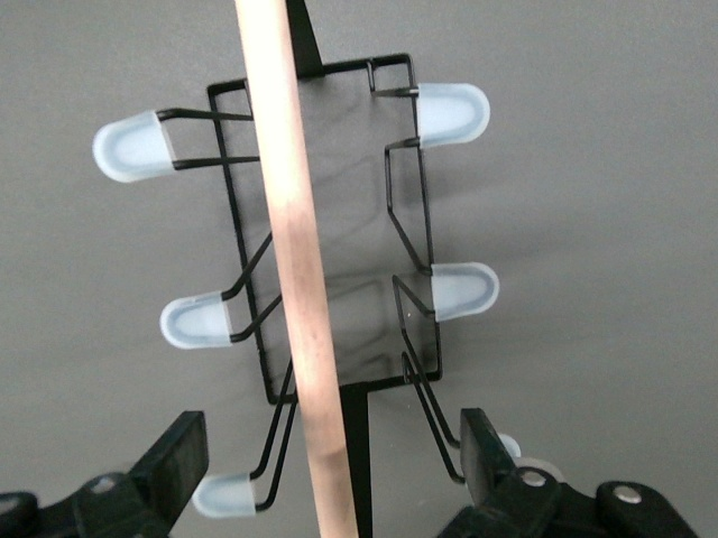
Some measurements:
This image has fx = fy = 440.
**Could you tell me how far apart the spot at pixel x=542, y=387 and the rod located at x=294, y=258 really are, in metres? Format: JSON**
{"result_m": 0.277}

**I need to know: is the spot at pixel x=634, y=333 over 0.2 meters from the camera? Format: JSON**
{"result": true}

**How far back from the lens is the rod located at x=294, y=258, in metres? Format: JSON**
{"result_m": 0.125}

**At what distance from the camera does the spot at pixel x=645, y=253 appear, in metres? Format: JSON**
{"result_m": 0.312}

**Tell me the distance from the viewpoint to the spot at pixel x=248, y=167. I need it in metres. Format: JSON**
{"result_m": 0.290}

